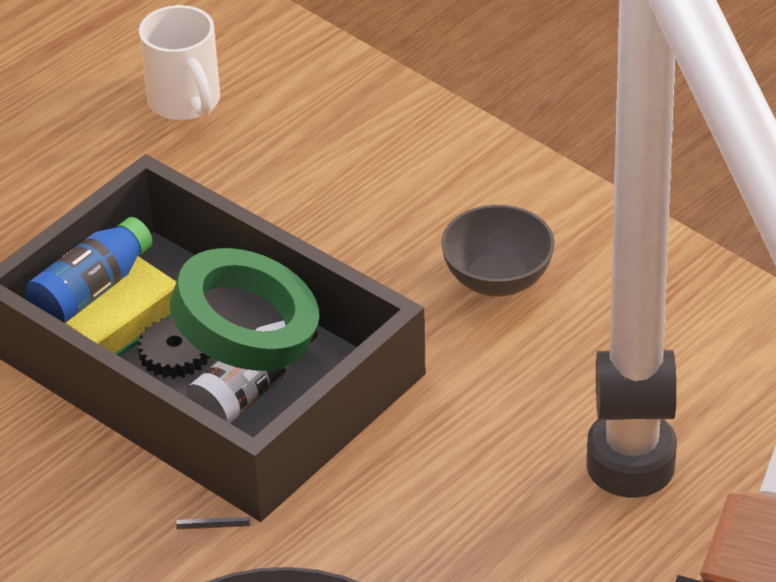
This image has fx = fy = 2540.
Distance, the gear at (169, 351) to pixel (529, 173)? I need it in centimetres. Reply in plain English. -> Somewhere around 38 cm.
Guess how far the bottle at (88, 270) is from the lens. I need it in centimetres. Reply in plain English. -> That's 203 cm.
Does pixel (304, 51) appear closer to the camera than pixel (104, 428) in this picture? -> No
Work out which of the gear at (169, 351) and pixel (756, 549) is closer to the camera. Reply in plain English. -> That would be pixel (756, 549).
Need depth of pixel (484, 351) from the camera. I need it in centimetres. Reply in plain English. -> I'd estimate 206 cm.
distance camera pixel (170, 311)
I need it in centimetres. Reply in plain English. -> Maybe 208 cm.
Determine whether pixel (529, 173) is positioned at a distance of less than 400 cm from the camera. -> Yes
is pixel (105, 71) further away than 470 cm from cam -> No
